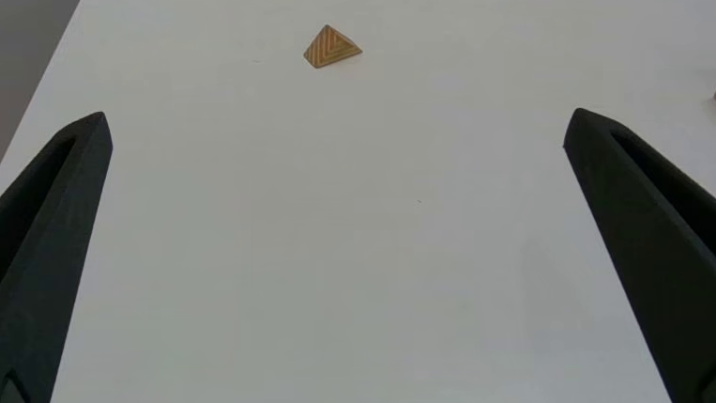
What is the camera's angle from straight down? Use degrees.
41

